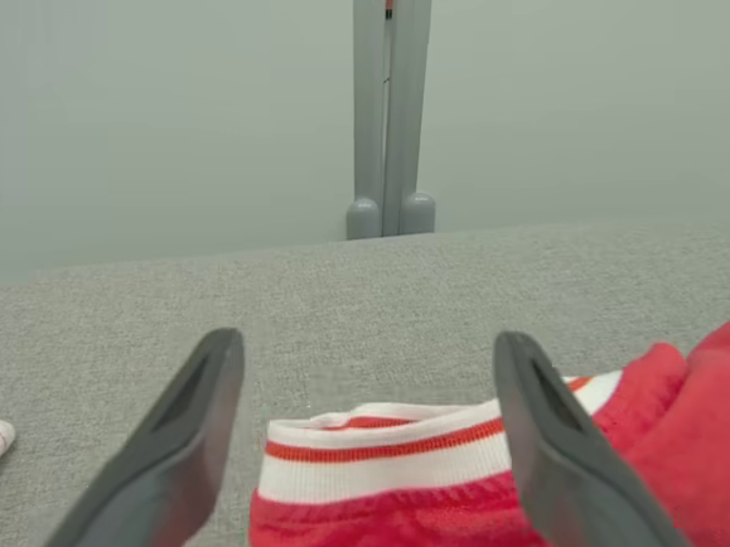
1. What's the depth to the spot at 404,56? No need to be exact.
63 centimetres
2. Depth estimate for the spot at 156,121, please. No need to be exact.
60 centimetres
3. What's the camera's distance to the spot at 148,498? No need to be exact.
7 centimetres
4. Estimate the camera's range to the spot at 624,145. No need to be exact.
73 centimetres
5. Give the depth of the spot at 478,197 relative to the camera. No need to be exact.
73 centimetres
